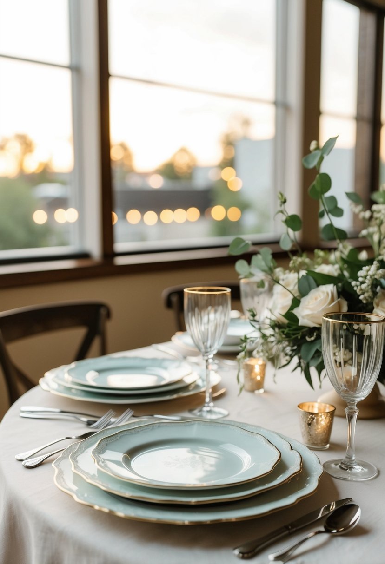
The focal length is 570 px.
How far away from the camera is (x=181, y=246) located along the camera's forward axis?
10.0 feet

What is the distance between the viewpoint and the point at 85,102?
2.53 meters

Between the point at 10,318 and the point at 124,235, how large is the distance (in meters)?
1.31

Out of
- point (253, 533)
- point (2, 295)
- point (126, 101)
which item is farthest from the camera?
point (126, 101)

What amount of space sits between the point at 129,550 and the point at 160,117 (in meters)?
2.61

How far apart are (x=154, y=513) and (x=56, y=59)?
229 cm

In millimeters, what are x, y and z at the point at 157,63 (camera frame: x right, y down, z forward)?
(-179, -1115, 2904)

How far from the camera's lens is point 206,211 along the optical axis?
10.6ft

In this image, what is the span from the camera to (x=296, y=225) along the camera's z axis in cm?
106

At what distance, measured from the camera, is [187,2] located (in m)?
3.02

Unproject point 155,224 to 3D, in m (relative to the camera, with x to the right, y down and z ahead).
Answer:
(-0.19, -0.30, 2.98)

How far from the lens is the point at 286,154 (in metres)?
3.69

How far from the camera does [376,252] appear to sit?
1118mm

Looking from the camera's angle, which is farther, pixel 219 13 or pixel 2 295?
pixel 219 13

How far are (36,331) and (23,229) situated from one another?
900 mm

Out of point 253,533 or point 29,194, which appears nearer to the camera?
point 253,533

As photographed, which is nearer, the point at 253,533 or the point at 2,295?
the point at 253,533

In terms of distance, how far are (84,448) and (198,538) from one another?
22 centimetres

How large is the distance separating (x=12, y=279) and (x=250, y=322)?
1.35 metres

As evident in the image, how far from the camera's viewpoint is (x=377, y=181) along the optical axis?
4.55 metres

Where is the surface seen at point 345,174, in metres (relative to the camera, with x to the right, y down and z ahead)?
(1.16, -0.82, 4.33)

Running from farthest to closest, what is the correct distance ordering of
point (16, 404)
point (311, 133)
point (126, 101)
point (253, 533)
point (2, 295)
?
1. point (311, 133)
2. point (126, 101)
3. point (2, 295)
4. point (16, 404)
5. point (253, 533)

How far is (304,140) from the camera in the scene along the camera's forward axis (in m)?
3.63
